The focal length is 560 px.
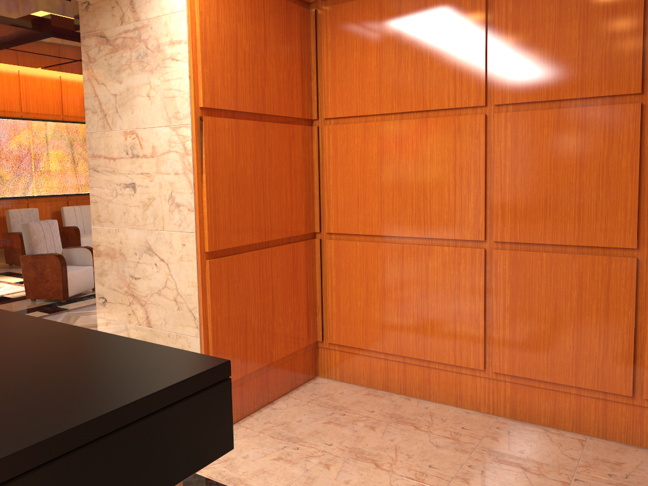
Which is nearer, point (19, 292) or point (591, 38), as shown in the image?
point (591, 38)

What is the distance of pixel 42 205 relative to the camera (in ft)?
34.6

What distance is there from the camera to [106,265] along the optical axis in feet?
11.7

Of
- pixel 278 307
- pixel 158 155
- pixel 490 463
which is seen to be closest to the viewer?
pixel 490 463

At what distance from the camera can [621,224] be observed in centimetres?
296

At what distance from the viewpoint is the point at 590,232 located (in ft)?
9.98

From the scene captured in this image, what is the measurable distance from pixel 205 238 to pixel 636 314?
2.36m

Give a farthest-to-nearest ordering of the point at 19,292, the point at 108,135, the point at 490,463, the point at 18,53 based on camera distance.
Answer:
1. the point at 18,53
2. the point at 19,292
3. the point at 108,135
4. the point at 490,463

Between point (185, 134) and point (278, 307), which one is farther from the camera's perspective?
point (278, 307)

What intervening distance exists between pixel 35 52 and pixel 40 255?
3.15m

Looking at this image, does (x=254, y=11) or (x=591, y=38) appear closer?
(x=591, y=38)

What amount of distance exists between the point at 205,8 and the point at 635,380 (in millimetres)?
3069

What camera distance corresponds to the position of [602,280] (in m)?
3.03

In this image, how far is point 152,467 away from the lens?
99cm

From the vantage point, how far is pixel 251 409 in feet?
11.7

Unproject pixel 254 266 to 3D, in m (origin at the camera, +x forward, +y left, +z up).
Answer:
(3.48, 0.43, -0.28)

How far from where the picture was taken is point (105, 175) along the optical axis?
3501mm

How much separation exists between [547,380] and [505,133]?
4.74ft

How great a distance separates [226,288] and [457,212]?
1464 millimetres

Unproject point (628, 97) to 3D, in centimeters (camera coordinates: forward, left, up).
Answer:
(291, -158, 64)

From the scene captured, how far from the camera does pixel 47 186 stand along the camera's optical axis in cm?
1055

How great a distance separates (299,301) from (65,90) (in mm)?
9030

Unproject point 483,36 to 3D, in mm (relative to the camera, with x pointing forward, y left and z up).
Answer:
(3265, -927, 1072)
